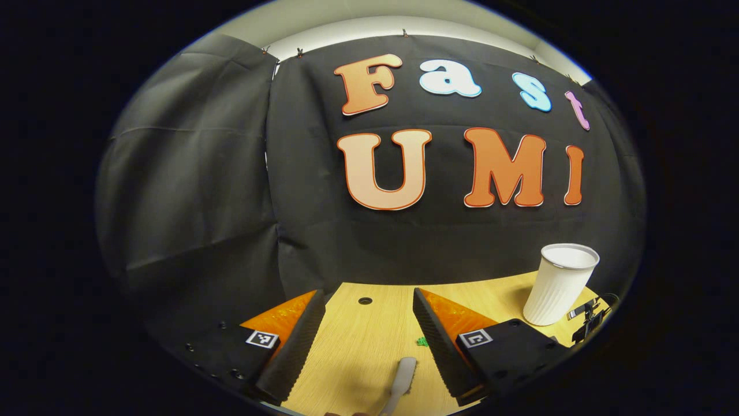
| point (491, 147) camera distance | 0.551 meters. |
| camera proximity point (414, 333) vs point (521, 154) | Point (414, 333). |
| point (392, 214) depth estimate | 0.666 meters. |
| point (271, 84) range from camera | 0.635 meters. |
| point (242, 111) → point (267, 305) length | 0.872 meters. |
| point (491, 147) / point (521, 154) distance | 0.153 meters. |
